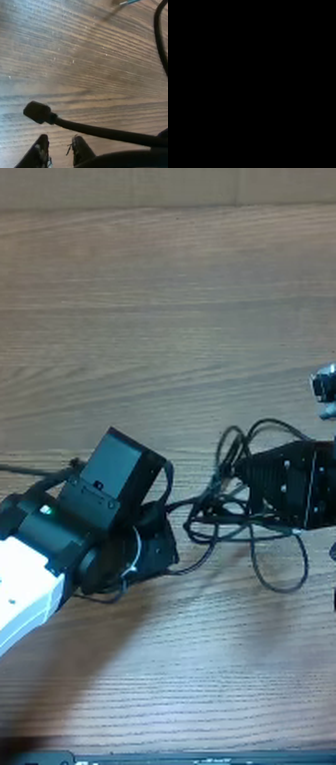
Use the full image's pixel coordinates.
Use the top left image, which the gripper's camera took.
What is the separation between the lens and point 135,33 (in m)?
0.207

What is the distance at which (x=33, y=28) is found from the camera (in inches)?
5.90

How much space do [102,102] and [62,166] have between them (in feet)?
0.356

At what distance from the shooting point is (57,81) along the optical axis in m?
0.181

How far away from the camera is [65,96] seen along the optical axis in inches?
7.58

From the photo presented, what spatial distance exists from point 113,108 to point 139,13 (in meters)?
0.123

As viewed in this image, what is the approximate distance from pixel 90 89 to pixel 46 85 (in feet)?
0.184

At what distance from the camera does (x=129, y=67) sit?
0.731 feet

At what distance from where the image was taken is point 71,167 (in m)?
0.242

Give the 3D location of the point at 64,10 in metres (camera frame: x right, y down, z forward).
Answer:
(-0.019, -0.071, 0.157)

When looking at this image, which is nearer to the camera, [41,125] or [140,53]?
[41,125]

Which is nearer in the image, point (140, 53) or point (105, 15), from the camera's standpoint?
point (105, 15)

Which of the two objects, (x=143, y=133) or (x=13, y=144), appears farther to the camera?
(x=143, y=133)

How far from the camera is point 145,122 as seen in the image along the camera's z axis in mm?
283

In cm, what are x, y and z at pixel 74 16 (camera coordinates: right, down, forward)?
(-1.0, -6.8, 16.4)

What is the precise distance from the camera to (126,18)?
19.4 centimetres

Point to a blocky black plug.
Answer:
(37, 112)

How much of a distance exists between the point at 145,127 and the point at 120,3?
0.201m
